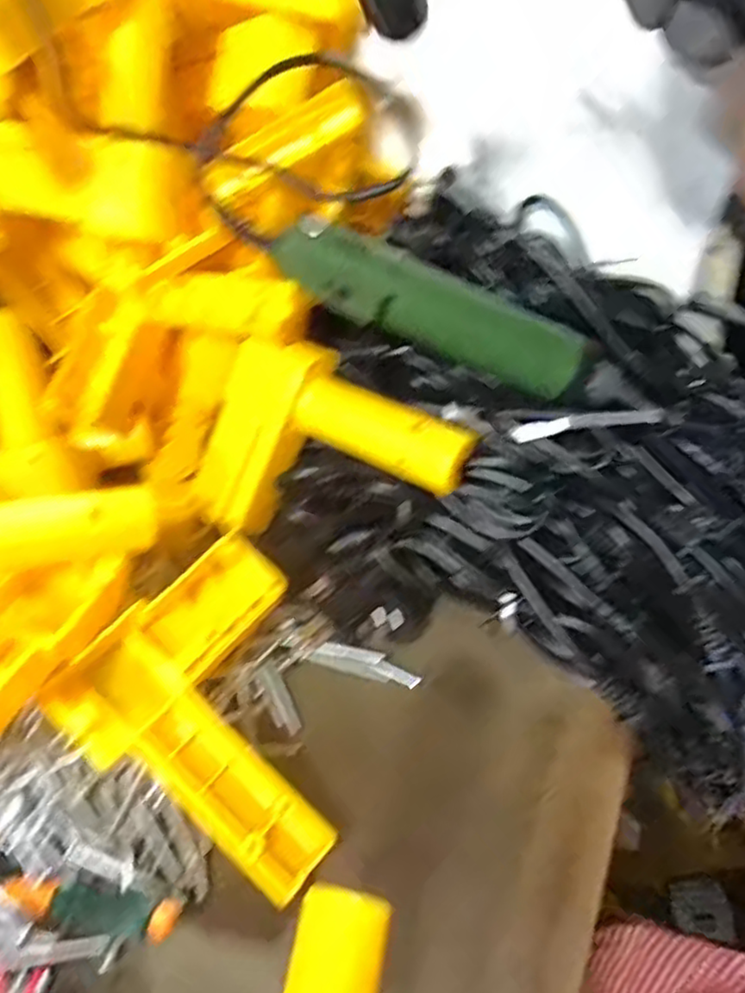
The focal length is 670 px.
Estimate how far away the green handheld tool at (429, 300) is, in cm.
37.0
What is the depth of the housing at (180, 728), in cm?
32.2
